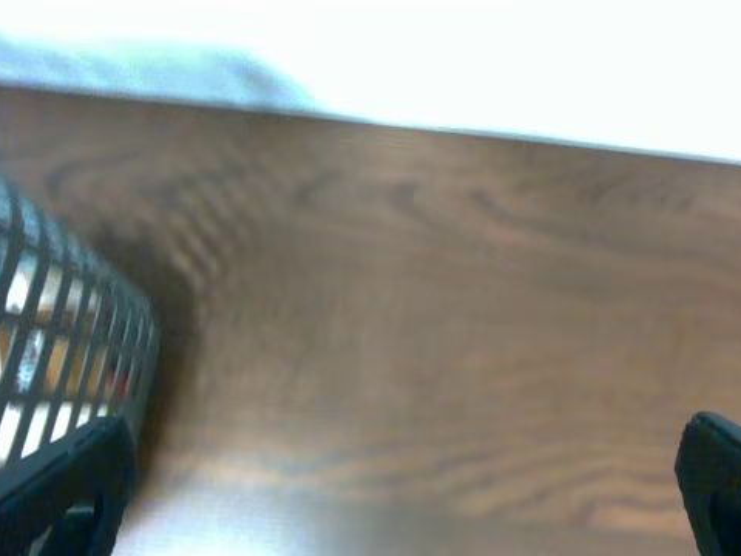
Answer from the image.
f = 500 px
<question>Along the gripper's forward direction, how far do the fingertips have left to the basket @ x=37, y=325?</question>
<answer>14.3 cm</answer>
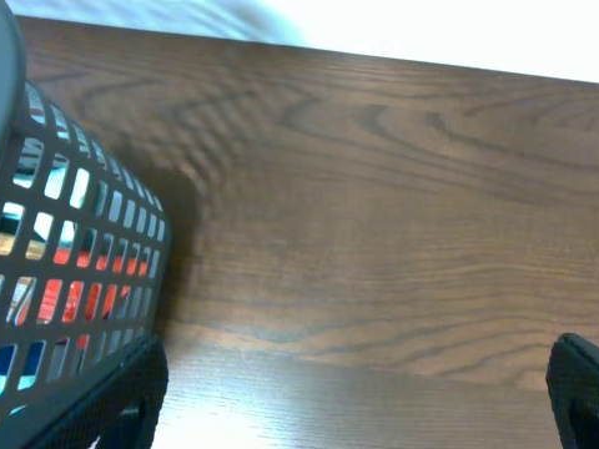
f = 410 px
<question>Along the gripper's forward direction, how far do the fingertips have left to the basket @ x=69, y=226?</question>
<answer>15.3 cm</answer>
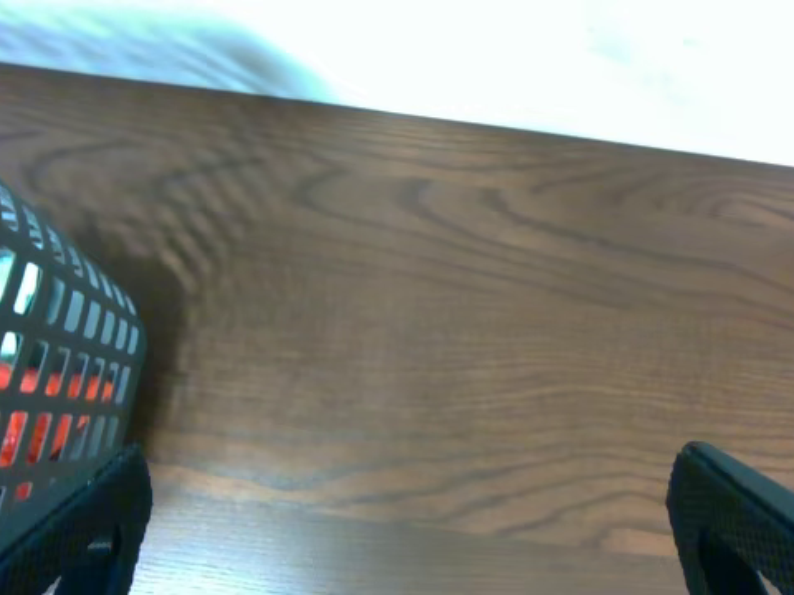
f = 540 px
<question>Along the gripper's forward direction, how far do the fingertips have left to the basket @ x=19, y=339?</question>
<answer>15.0 cm</answer>
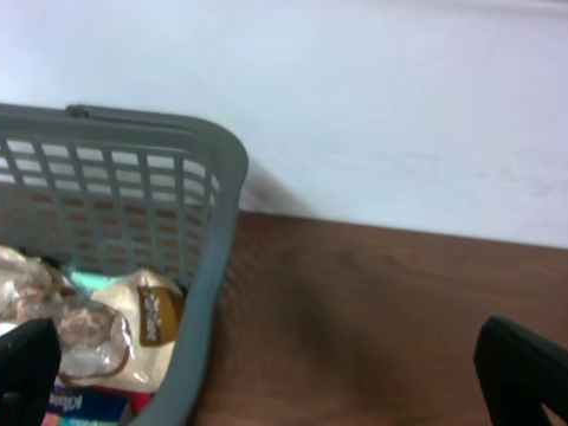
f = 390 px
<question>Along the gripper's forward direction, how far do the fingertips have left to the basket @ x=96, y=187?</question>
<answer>31.7 cm</answer>
